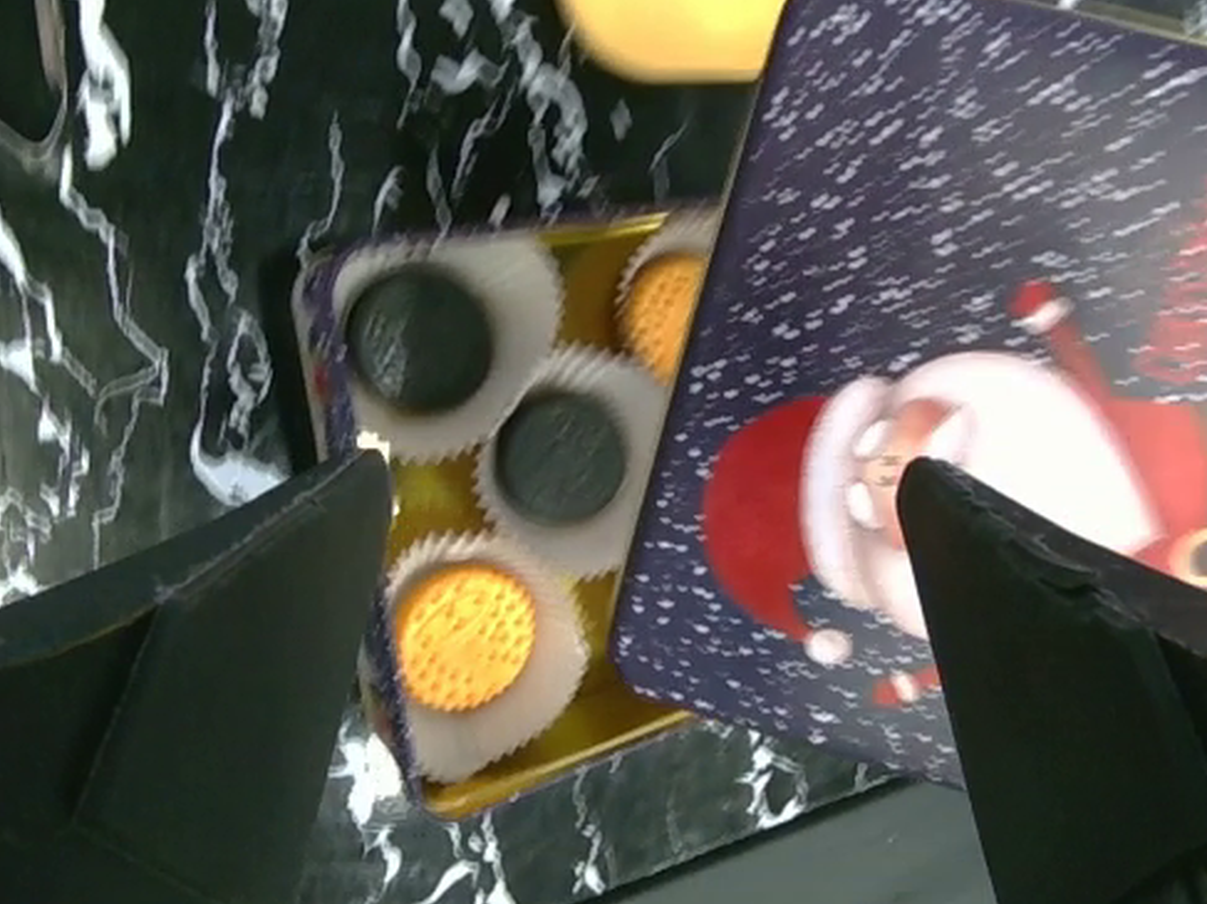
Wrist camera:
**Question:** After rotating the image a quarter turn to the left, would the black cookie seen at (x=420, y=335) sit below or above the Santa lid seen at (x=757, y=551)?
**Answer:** below

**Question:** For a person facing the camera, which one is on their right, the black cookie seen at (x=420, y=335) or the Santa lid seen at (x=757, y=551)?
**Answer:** the black cookie

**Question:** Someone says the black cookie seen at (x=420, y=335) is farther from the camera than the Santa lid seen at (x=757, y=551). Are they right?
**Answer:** yes

